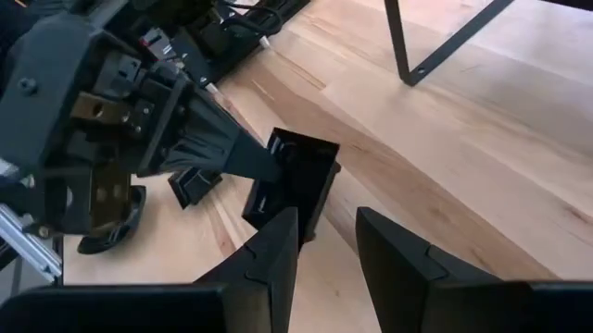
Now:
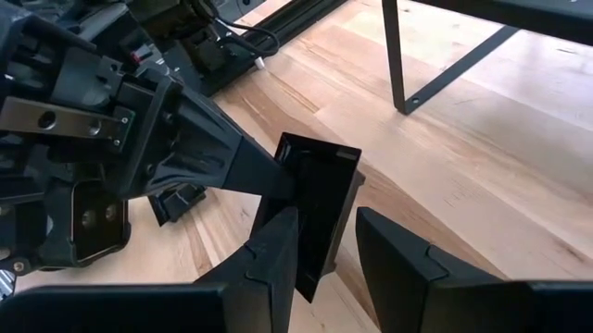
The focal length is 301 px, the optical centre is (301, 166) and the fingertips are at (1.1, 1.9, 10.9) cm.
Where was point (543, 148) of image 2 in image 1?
[553, 112]
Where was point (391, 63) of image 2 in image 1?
[392, 34]
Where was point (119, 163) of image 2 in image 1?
[139, 147]
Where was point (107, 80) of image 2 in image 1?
[128, 75]
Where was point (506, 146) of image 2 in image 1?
[514, 112]
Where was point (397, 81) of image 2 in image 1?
[401, 52]
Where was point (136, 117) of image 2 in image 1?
[155, 108]
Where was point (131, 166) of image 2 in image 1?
[149, 150]
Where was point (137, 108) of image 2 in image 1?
[155, 101]
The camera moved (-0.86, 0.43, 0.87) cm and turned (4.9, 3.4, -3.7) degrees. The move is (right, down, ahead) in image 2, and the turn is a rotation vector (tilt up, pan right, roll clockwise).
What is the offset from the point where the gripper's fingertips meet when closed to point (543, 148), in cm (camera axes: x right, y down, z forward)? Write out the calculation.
Same point in image 1: (553, 112)
Lens distortion: small
Corrected for the turn = (553, 112) rotated by (-4.9, -3.4, 3.7) degrees = (524, 155)
Disparity in x = 524 − 543 = -19 px
Pixels from centre = 524 − 301 = 223 px
Depth = (focal length × move right − pixels from centre × move ahead) / disparity = (301 × (-0.86) − 223 × 0.87) / (-19) = (-258.86 − 194.01) / (-19) = -452.87 / (-19) = 23.8 cm
Right of the camera ≈ 19.3 cm
Down from the camera ≈ -1.4 cm
From the fingertips = (right, down, depth) − fingertips = (19.3, -1.4, 23.8) − (1.1, 1.9, 10.9) = (18.2, -3.3, 12.9) cm
Between the fingers? no
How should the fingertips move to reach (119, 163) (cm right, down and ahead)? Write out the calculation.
Same point in image 1: (139, 147)
Lens distortion: small
Corrected for the turn = (139, 147) rotated by (-4.9, -3.4, 3.7) degrees = (117, 161)
Disparity in x = 117 − 119 = -2 px, too small to triangulate
Depth by eye ≈ 13.2 cm
Right of the camera = (x − centre x) × depth / focal length = (119 − 301) × 13.2 / 301 = -8.0 cm
Down from the camera = (y − centre y) × depth / focal length = (163 − 166) × 13.2 / 301 = -0.1 cm
From the fingertips = (right, down, depth) − fingertips = (-8.0, -0.1, 13.2) − (1.1, 1.9, 10.9) = (-9.1, -2.0, 2.3) cm
Between the fingers? no
